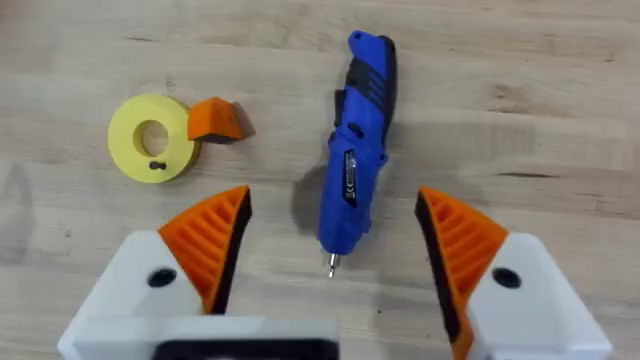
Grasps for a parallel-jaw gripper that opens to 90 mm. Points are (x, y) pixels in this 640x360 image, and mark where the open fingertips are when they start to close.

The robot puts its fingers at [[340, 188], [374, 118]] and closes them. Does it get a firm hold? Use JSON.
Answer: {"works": false, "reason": "too_narrow"}

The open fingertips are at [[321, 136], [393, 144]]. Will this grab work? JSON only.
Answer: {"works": true}

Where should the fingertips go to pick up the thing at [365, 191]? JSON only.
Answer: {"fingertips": [[318, 158], [399, 133]]}

